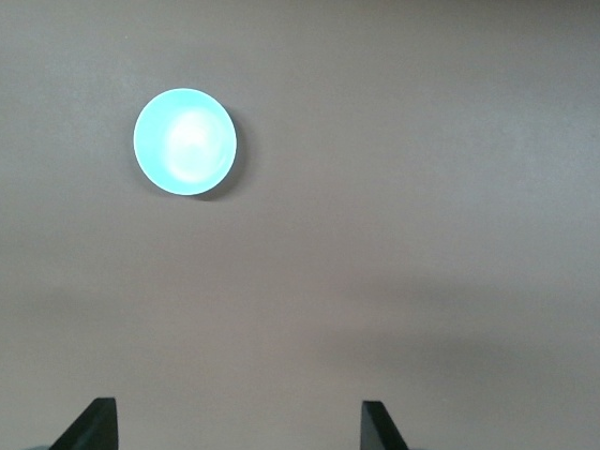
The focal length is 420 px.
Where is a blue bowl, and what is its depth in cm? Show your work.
Position in the image: (184, 141)
Edge pixels: (147, 104), (222, 179)
Apparent span = sqrt((222 - 147)^2 + (179 - 104)^2) = 106 px
Real span: about 12.2 cm
Distance = focal length * real span / apparent span = 420 * 12.2 / 106 = 48.3 cm
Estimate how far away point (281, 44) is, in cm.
50.0
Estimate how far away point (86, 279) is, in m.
0.558
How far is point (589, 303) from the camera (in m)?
0.533
